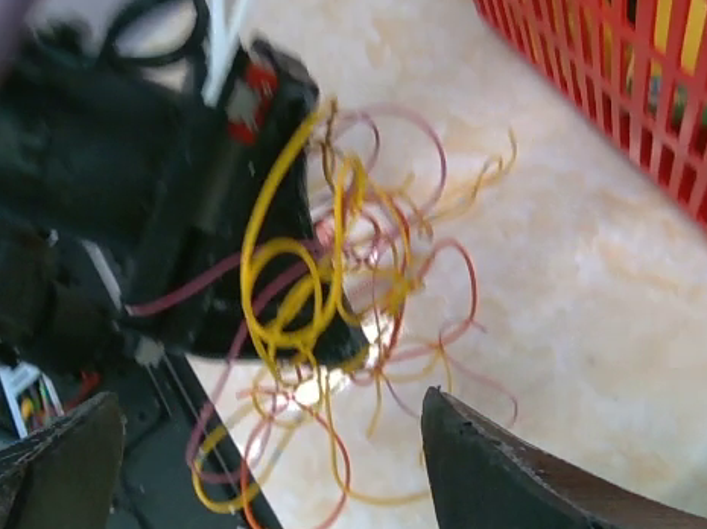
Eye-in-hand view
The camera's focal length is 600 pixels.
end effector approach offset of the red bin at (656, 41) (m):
0.16
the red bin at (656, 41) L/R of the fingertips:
right
